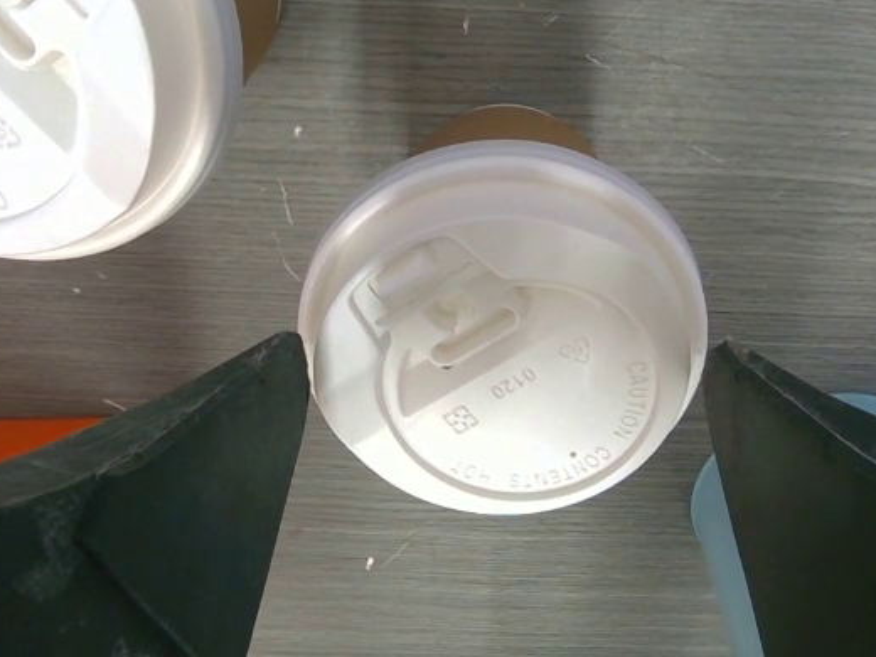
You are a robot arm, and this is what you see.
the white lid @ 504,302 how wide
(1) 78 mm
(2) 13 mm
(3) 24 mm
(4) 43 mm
(1) 78 mm

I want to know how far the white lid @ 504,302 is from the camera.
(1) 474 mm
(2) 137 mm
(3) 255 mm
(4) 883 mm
(2) 137 mm

